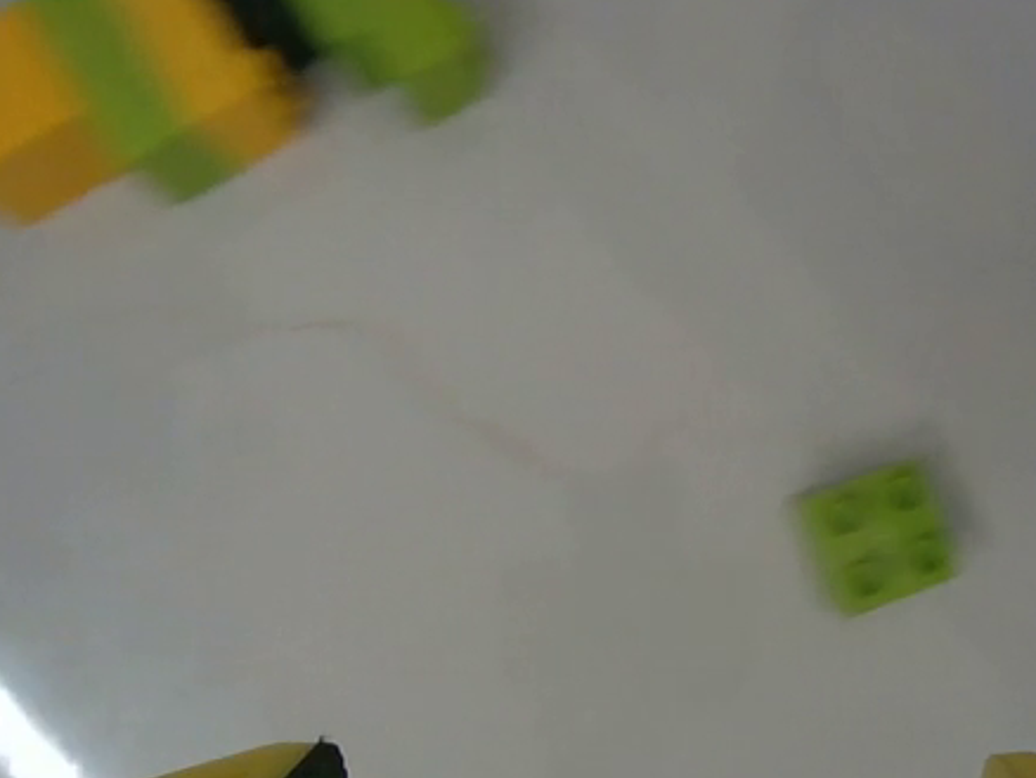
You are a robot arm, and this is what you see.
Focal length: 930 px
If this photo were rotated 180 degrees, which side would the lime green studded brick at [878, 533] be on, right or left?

left

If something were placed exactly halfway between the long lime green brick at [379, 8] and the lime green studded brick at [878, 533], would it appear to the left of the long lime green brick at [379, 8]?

no

